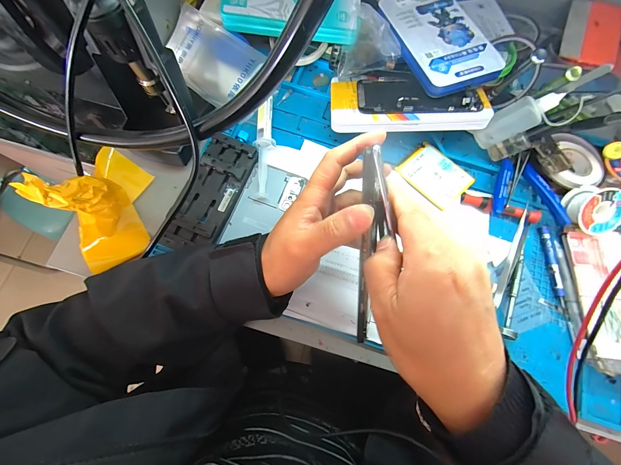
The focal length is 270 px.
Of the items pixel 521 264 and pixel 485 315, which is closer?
pixel 485 315

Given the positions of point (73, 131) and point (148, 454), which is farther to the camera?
point (73, 131)

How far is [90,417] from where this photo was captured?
0.18 meters

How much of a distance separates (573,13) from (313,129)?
424mm

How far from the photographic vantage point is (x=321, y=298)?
0.31m

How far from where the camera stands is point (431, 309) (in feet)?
0.47

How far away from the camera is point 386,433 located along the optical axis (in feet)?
1.08

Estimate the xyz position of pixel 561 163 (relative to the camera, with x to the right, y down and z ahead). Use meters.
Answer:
(0.310, -0.086, 0.330)

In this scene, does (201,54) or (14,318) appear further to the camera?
(201,54)

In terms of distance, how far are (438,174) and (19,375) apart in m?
0.45

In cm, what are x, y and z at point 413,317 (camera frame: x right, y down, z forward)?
(5.7, 4.7, 14.7)

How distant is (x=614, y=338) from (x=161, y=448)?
1.454 ft

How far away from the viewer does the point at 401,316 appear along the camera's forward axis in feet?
0.50

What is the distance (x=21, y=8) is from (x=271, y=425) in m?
0.59

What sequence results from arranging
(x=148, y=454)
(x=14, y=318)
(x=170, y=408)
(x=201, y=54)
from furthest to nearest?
(x=201, y=54) > (x=14, y=318) > (x=170, y=408) > (x=148, y=454)

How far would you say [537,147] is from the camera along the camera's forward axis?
0.33 metres

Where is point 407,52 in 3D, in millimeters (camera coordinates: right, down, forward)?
(120, -223, 329)

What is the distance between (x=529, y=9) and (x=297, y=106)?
1.305 ft

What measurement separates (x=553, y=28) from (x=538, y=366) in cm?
48.1

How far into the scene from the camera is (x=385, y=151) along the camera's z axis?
1.182 ft

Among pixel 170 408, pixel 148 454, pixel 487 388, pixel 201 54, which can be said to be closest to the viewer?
pixel 487 388

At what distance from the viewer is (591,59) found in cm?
38.4

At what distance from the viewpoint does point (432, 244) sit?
156mm
